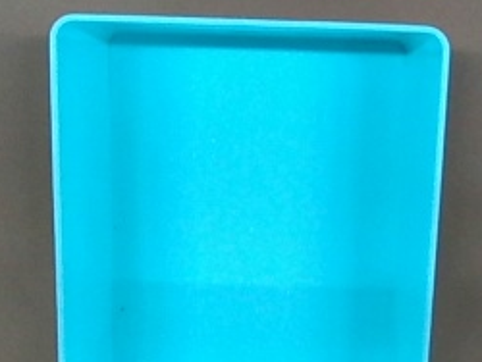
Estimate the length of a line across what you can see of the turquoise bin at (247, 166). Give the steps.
Physical size ≈ 24.5 cm
Opposite edges: (56, 254), (434, 264)
Size in pixels = √((434 − 56)² + (264 − 254)²) = 378 px
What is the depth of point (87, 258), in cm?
51.9
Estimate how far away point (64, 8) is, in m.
0.54
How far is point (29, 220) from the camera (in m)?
0.57
